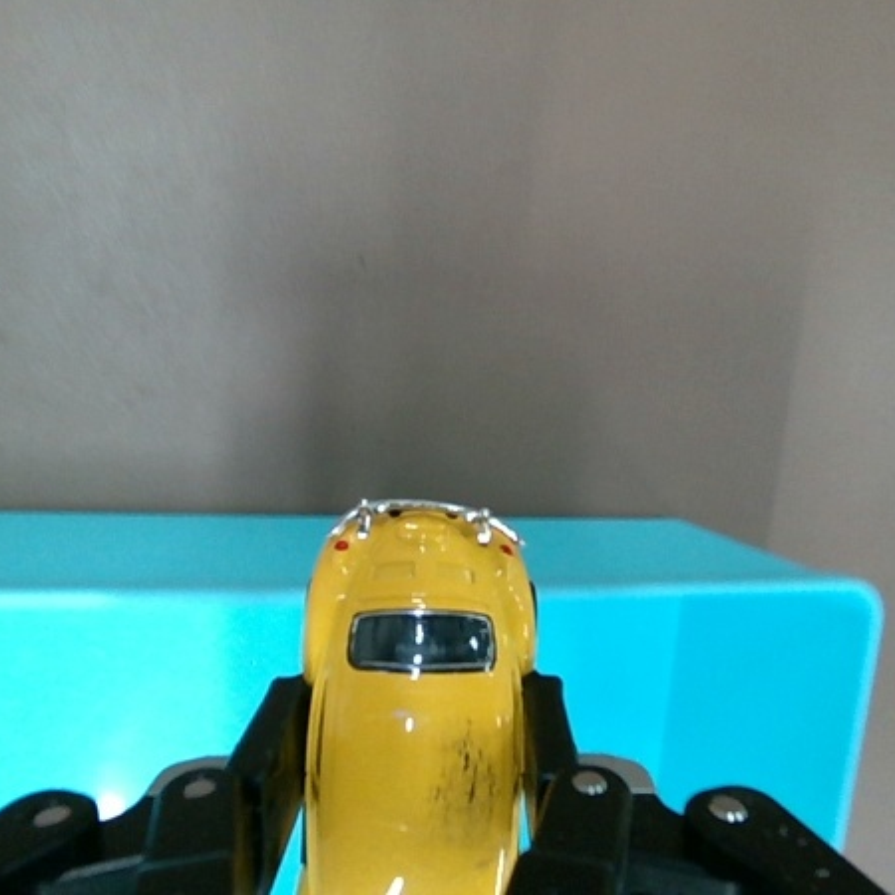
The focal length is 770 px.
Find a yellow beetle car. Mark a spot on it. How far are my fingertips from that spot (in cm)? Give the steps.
Where the fingertips would meet: at (413, 717), depth ≈ 16.4 cm
Yellow beetle car: at (418, 657), depth ≈ 13.2 cm
Forward = object depth - fingertip depth = 13.2 - 16.4 = -3.2 cm
Right of the fingertips ≈ 0.3 cm
Down from the fingertips ≈ -2.3 cm
Straight-line distance = √(forward² + right² + down²) = √((-3.2)² + 0.3² + (-2.3)²) = 4.0 cm
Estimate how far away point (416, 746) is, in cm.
12.8
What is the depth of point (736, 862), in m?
0.097
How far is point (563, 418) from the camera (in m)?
0.310
